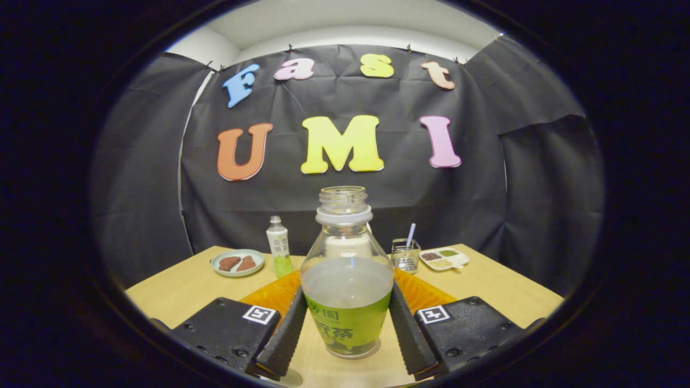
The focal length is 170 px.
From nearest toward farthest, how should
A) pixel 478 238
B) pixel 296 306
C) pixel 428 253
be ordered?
pixel 296 306
pixel 428 253
pixel 478 238

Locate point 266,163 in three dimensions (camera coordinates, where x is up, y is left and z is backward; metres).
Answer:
(0.165, 0.345, -0.649)

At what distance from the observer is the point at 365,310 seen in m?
0.084

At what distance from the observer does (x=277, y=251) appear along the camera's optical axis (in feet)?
1.399

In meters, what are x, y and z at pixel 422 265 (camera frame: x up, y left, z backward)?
(-0.259, -0.241, -0.496)

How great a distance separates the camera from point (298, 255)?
0.668 meters

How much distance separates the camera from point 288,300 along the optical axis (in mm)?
86

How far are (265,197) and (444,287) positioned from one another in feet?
2.374

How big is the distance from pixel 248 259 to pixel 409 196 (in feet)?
2.225

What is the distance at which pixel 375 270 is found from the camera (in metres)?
0.097

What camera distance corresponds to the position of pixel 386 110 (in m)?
0.672

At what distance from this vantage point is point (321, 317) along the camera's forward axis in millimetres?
89

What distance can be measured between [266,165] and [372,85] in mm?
650

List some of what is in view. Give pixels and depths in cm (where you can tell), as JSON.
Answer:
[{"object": "orange coaster", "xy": [425, 293], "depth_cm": 8.9}, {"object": "plate", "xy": [237, 263], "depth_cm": 46.5}, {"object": "little wire basket", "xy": [406, 254]}, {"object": "divided snack tray", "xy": [444, 258], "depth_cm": 48.7}, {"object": "wooden table", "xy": [501, 290]}, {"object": "small capped bottle", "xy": [279, 246], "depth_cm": 42.6}]

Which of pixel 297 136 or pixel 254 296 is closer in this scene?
pixel 254 296

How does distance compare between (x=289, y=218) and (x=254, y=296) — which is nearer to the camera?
(x=254, y=296)

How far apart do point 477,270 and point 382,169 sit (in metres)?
0.556

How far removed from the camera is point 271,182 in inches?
25.67
